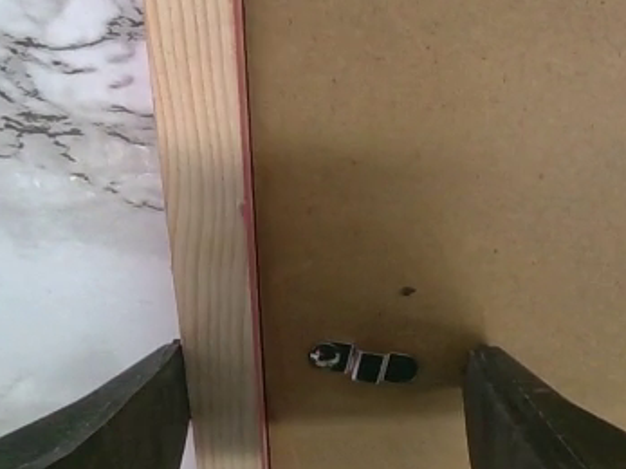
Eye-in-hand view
Tell me how far the end effector's fingertips are from the brown board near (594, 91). Roughly is fine. Tell me briefly.

Estimated at 74 mm.

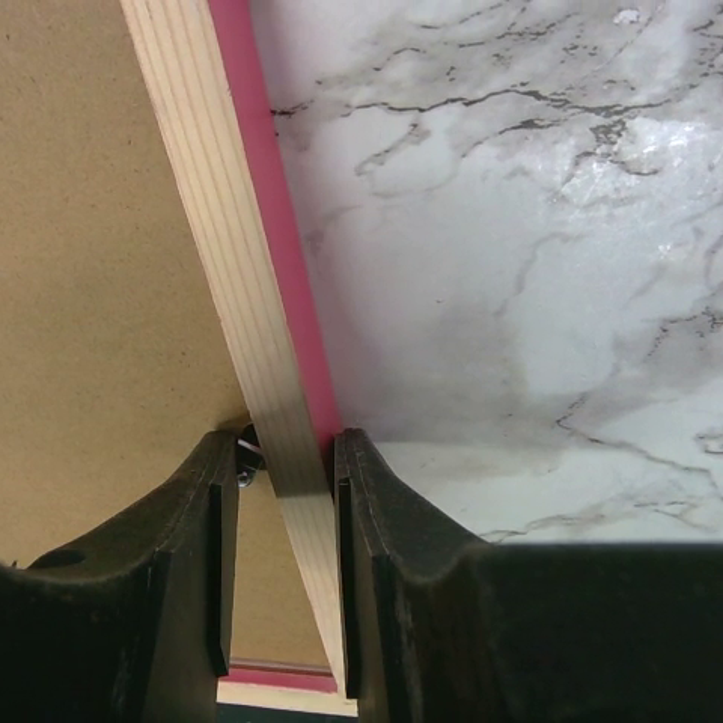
Tell me how far the end effector's fingertips are from the pink bar near (315, 360). Roughly is fine. Tell me briefly.

Estimated at 24 mm.

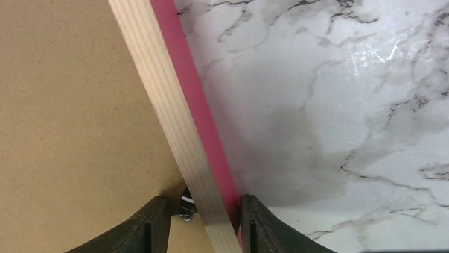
Tell me how far the end effector's fingertips are from the pink bar near (166, 4). Roughly is fine. Tell me briefly.

Estimated at 90 mm.

